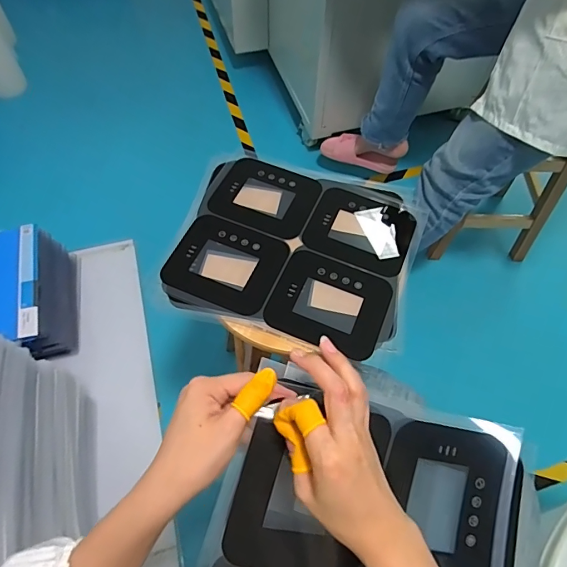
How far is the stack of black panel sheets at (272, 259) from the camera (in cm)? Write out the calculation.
Edge pixels: (166, 261), (396, 330)
Real span ≈ 33.8 cm
Span in the image = √((396 - 166)² + (330 - 261)²) = 240 px
Focal length ≈ 430 px
Depth = focal length × real span / span in the image = 430 × 33.8 / 240 = 60.6 cm
